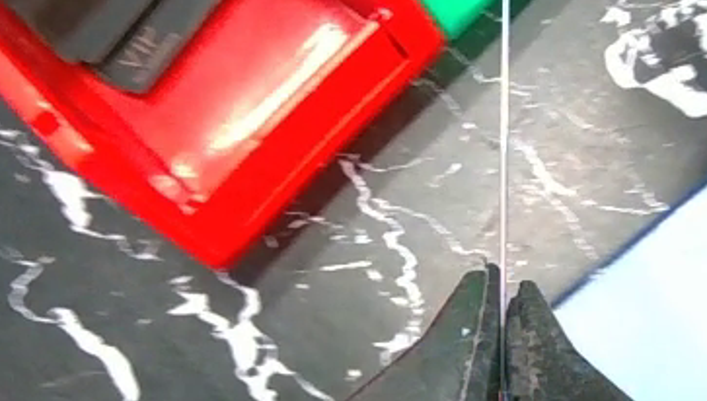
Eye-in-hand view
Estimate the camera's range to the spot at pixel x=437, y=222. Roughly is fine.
~13 in.
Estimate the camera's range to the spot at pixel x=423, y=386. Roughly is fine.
~4 in.
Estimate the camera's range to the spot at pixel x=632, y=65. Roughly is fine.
~13 in.
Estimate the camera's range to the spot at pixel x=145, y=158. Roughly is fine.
~14 in.
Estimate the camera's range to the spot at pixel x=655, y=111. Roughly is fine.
~13 in.
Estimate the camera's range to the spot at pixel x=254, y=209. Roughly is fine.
~12 in.
